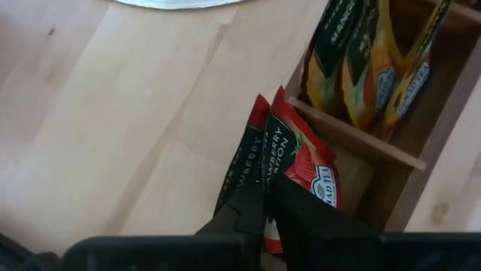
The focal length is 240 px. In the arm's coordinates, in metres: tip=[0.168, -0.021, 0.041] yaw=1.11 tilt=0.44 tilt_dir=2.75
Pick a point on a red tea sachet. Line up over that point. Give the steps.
Red tea sachet: pixel (305, 162)
Where the gripper would land: (261, 174)
Gap right in the image ≈ 0.018 m
Gap up in the image ≈ 0.008 m
Image right, in the arm's axes = (cos(yaw), sin(yaw)) = (cos(1.11), sin(1.11)) = (0.445, 0.896)
Image up, in the arm's axes = (-sin(yaw), cos(yaw)) = (-0.896, 0.445)
Move = gap right · image right + gap up · image up = 0.018 · (0.445, 0.896) + 0.008 · (-0.896, 0.445) = (0.001, 0.020) m
Target = tip + move = (0.168, -0.021) + (0.001, 0.020) = (0.169, -0.001) m
Length of the move = √(0.001² + 0.020²) = 0.02002 m
Lined up already (within 0.02 m)? 0.02002 ≥ 0.02, so no
